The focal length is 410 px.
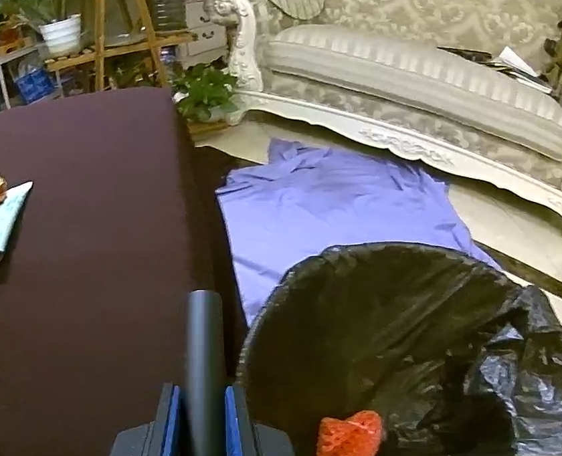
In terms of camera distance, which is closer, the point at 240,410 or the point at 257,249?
the point at 240,410

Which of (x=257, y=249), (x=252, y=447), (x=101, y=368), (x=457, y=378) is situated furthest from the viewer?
(x=257, y=249)

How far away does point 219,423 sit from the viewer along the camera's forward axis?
4.15 inches

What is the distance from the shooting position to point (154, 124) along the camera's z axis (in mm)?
333

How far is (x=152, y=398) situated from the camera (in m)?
0.133

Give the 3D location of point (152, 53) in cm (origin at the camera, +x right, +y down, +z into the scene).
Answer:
(-43.0, -65.1, 135.9)

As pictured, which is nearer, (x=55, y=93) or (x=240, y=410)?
(x=240, y=410)

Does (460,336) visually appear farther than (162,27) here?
No

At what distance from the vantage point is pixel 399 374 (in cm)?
36.1

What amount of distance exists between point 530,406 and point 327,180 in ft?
4.207

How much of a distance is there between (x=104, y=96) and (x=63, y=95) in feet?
4.609

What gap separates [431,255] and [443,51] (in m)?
1.511

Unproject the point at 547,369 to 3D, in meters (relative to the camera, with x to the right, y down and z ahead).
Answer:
(0.218, 0.098, 0.266)

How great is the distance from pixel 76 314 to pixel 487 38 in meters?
2.105

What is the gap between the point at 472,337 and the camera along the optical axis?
32.5 centimetres

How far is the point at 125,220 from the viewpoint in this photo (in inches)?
8.61

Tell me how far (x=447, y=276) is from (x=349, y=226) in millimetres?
966

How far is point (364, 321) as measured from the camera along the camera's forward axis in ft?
1.114

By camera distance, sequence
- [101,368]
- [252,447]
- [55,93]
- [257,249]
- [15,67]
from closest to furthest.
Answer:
[252,447] < [101,368] < [257,249] < [15,67] < [55,93]

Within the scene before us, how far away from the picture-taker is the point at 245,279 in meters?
1.067

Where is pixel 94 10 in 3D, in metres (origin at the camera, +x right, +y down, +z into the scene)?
(-0.601, -0.800, 1.208)

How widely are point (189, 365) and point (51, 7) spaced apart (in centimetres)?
154.0

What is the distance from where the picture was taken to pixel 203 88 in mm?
1552
